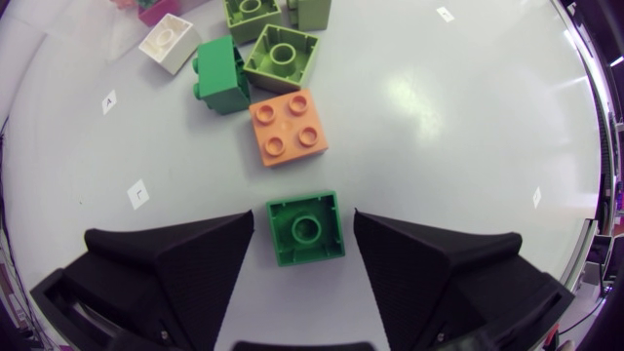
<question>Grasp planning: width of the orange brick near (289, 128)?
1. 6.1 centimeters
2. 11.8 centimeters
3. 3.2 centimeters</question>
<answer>3</answer>
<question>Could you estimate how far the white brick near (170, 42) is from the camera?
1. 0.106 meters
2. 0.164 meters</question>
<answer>1</answer>
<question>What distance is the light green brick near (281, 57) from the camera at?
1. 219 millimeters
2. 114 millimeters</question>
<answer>2</answer>
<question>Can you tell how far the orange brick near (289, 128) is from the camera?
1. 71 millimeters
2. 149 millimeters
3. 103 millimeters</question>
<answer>3</answer>
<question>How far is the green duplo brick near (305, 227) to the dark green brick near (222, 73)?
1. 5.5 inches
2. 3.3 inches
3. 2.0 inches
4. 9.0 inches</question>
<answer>2</answer>
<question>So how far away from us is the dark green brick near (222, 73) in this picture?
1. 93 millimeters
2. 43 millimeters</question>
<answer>1</answer>
